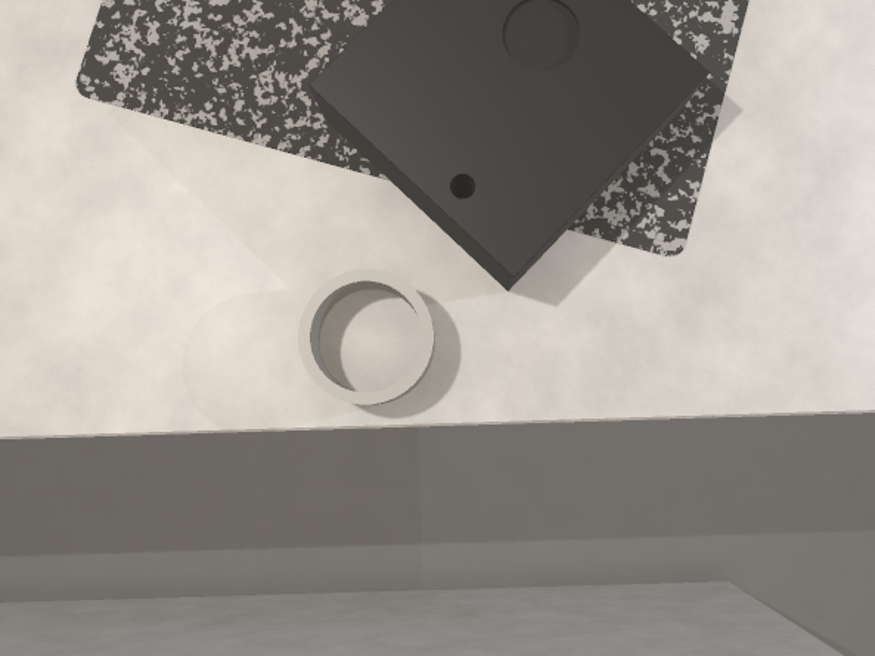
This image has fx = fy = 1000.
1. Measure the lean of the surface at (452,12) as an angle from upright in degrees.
90 deg.
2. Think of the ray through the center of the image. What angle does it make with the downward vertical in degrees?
5 deg.
